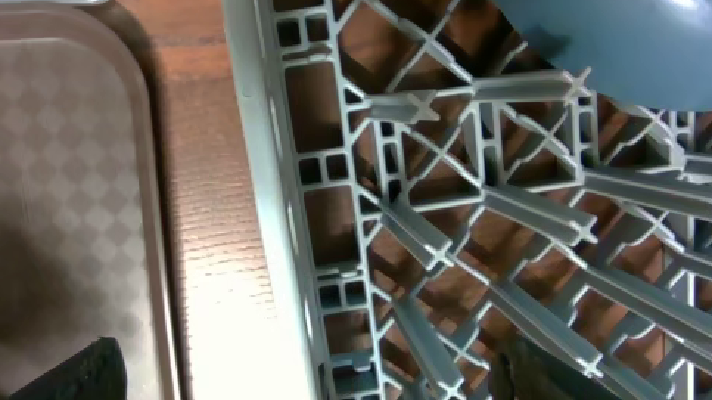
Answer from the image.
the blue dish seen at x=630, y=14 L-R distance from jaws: right 4in
